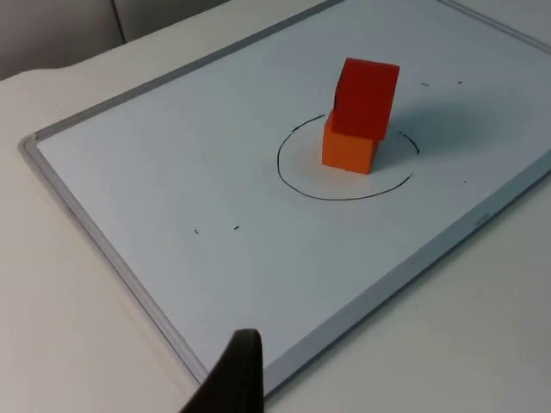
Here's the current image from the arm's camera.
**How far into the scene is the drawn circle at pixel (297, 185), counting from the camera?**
523 millimeters

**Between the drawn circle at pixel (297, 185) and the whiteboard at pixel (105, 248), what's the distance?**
191 millimeters

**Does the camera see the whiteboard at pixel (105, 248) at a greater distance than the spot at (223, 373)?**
yes

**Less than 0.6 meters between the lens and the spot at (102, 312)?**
yes

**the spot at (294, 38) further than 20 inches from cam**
yes

